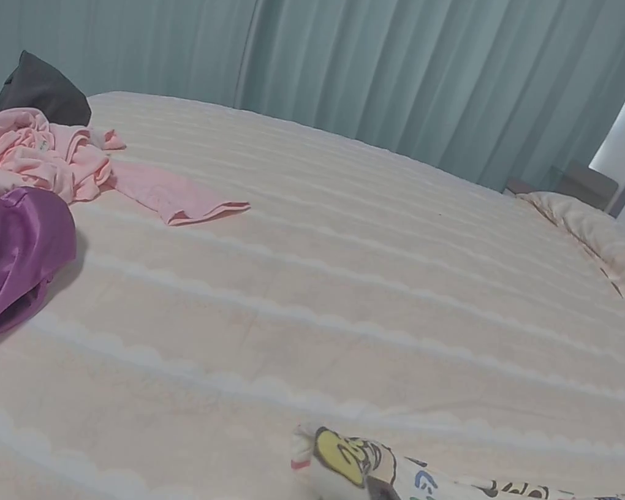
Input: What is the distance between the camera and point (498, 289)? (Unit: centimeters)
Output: Depth: 36.2 cm.
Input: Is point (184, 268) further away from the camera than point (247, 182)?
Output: no
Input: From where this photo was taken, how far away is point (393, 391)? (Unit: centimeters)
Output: Maybe 19.5 cm.
